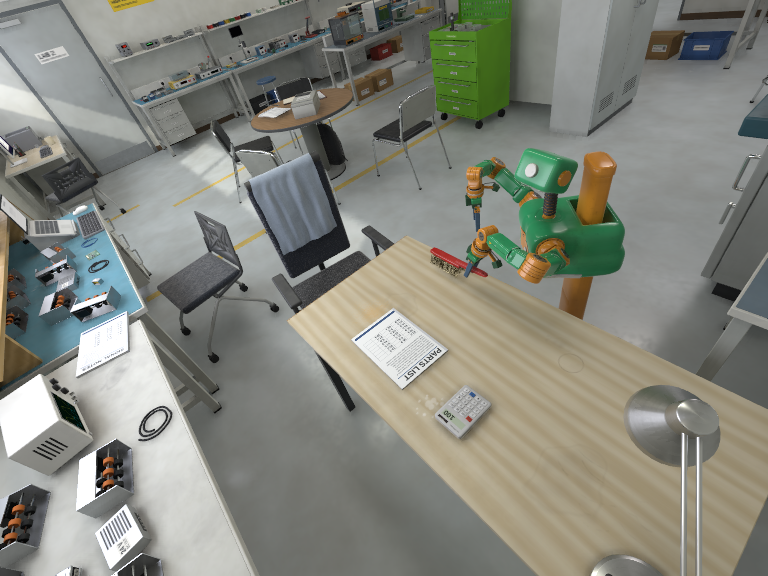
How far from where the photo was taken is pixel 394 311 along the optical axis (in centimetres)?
142.2

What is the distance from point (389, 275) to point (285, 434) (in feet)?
3.511

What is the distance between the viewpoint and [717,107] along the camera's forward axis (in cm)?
348.1

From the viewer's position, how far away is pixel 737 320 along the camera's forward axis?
1.091 metres

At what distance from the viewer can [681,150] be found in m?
3.094

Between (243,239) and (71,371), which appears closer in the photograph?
(71,371)

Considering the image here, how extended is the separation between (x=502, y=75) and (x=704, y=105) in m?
1.958

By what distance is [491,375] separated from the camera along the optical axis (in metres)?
1.149

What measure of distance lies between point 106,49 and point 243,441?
6.431 meters

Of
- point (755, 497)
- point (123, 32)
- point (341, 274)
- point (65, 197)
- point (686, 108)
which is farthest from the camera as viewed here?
point (123, 32)

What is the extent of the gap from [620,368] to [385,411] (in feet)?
2.337

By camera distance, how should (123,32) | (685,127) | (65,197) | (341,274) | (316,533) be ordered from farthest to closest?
(123,32) → (65,197) → (685,127) → (341,274) → (316,533)

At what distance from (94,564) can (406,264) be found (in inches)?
54.01

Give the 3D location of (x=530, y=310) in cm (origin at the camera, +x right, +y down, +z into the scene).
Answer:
(52.2, 8.0, 130.0)

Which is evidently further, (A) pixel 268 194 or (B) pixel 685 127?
(B) pixel 685 127

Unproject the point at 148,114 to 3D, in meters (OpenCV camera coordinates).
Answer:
(-3.525, -2.597, 5.461)

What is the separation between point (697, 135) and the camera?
3208mm

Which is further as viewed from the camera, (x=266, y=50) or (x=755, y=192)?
(x=266, y=50)

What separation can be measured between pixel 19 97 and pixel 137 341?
595.5cm

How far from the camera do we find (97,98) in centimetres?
551.6

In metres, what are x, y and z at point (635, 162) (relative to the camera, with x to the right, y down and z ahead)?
(2.142, -1.069, 3.107)

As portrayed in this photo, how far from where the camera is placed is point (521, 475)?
93.1 cm

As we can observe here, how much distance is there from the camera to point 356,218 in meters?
3.387
